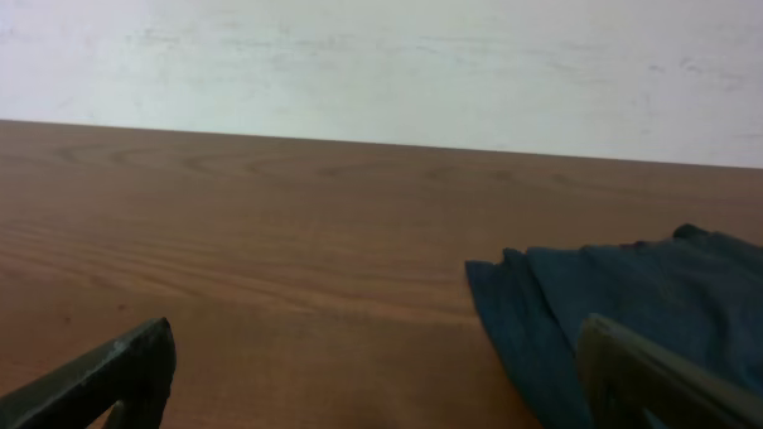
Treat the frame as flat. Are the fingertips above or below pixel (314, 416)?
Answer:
Above
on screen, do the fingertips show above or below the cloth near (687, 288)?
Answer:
Below
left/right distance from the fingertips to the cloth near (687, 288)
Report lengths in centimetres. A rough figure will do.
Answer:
26 centimetres right
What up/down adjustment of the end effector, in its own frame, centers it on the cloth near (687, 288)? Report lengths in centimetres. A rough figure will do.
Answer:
13 centimetres down
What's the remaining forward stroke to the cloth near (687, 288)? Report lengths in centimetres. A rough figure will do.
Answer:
Roughly 20 centimetres
